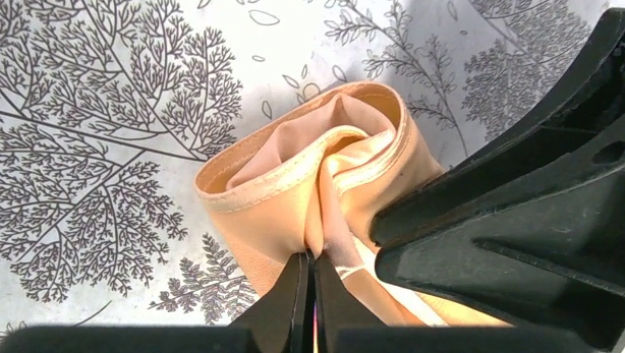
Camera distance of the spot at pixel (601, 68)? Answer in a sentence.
I'd say 14.8 centimeters.
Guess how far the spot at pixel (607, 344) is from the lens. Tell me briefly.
About 13.1 centimeters from the camera.
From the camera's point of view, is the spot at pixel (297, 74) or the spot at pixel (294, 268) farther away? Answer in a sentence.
It would be the spot at pixel (297, 74).
